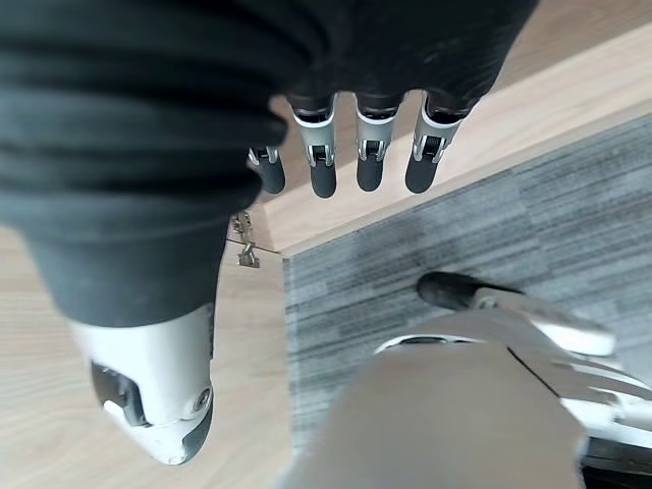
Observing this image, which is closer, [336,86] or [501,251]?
[336,86]

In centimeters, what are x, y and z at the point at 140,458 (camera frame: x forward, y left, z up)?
(35.9, 19.5, -22.7)

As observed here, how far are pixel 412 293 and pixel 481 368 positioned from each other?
0.481m

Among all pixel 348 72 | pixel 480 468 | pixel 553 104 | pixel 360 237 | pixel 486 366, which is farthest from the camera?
pixel 360 237

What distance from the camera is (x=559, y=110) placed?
476 millimetres

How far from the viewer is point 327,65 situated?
0.200 ft

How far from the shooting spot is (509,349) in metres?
0.165

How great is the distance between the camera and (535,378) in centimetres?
13.5

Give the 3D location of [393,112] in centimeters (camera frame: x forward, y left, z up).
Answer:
(12.3, -3.2, 5.6)

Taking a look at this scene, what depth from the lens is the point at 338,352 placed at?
0.651m

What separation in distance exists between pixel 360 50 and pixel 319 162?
94 mm

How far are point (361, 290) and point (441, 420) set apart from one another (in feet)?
1.760

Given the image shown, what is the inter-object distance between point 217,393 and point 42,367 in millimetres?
251

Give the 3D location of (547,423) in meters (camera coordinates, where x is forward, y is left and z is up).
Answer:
(0.107, -0.080, -0.056)

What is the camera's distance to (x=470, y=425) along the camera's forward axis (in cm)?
10.7

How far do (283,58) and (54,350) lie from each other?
350 millimetres

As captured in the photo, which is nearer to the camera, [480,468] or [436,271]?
[480,468]

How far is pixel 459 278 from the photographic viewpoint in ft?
1.867

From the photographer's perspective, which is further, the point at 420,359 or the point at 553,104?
the point at 553,104

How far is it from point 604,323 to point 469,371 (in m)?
0.531

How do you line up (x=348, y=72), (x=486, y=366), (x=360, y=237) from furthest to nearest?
(x=360, y=237)
(x=486, y=366)
(x=348, y=72)

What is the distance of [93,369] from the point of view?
0.229ft

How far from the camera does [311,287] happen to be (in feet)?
2.244
